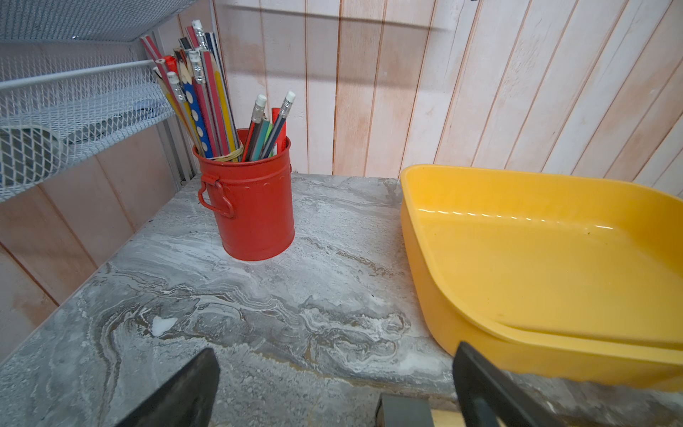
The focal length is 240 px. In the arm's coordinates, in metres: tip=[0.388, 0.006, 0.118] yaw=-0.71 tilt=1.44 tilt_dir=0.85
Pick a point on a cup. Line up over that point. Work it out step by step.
Cup: at (255, 206)
Spot straight below the gripper: below the picture
Error right in the picture ≈ -0.079 m
Error up in the picture ≈ 0.153 m
Picture right, in the arm's axes = (cos(yaw), sin(yaw)) = (cos(-0.71), sin(-0.71)) = (0.758, -0.652)
Picture up, in the arm's axes = (-sin(yaw), cos(yaw)) = (0.652, 0.758)
Move = error right · picture right + error up · picture up = -0.079 · (0.758, -0.652) + 0.153 · (0.652, 0.758) = (0.040, 0.167) m
New position = tip + move = (0.388, 0.006) + (0.040, 0.167) = (0.428, 0.173) m
Length of the move = √(0.040² + 0.167²) = 0.172 m
Lined up before the move (within 0.02 m)? 0.172 ≥ 0.02, so no
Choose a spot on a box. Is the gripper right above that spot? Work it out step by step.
Box: at (536, 266)
Spot straight below the gripper: below the picture
Error right in the picture ≈ 0.247 m
Error up in the picture ≈ 0.157 m
Picture right, in the arm's axes = (cos(yaw), sin(yaw)) = (cos(-0.71), sin(-0.71)) = (0.758, -0.652)
Picture up, in the arm's axes = (-sin(yaw), cos(yaw)) = (0.652, 0.758)
Move = error right · picture right + error up · picture up = 0.247 · (0.758, -0.652) + 0.157 · (0.652, 0.758) = (0.290, -0.042) m
New position = tip + move = (0.388, 0.006) + (0.290, -0.042) = (0.678, -0.036) m
Length of the move = √(0.290² + (-0.042)²) = 0.293 m
Lined up (within 0.02 m)? 0.293 ≥ 0.02, so no
